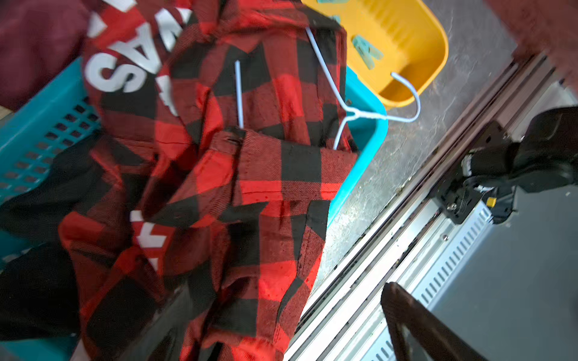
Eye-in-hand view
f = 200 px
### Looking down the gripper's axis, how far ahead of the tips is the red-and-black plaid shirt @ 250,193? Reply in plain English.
Counting only the direction the gripper points, the red-and-black plaid shirt @ 250,193 is ahead of the jaw tips by 65 millimeters.

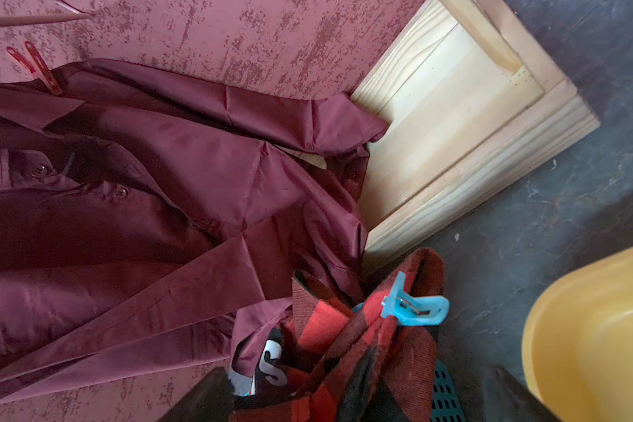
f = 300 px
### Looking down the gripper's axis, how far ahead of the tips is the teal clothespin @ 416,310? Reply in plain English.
Counting only the direction the gripper points, the teal clothespin @ 416,310 is ahead of the jaw tips by 67 millimeters.

